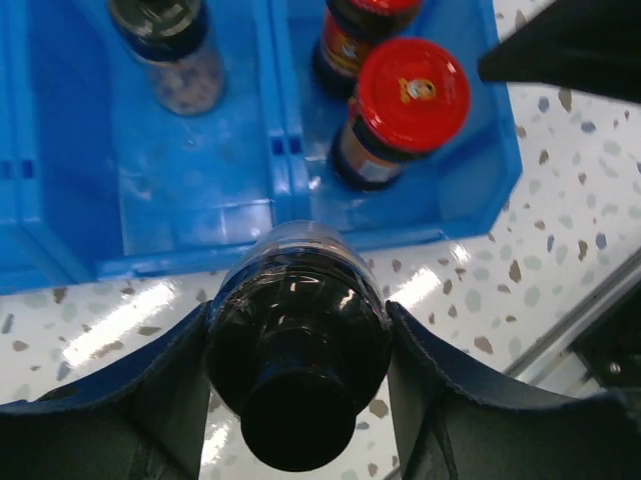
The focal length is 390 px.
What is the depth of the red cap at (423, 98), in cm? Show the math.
True span: about 6.4 cm
Opposite edges: (361, 74), (466, 116)
Apparent span = sqrt((466 - 361)^2 + (116 - 74)^2) = 113 px
Distance from the camera = focal length * true span / apparent span = 390 * 6.4 / 113 = 22.1 cm
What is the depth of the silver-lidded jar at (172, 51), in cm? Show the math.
True span: about 5.0 cm
Opposite edges: (141, 60), (214, 40)
Apparent span = sqrt((214 - 141)^2 + (60 - 40)^2) = 76 px
Distance from the camera = focal length * true span / apparent span = 390 * 5.0 / 76 = 25.7 cm
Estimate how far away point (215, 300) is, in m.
0.12
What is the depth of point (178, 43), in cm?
24.1
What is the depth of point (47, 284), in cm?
26.5
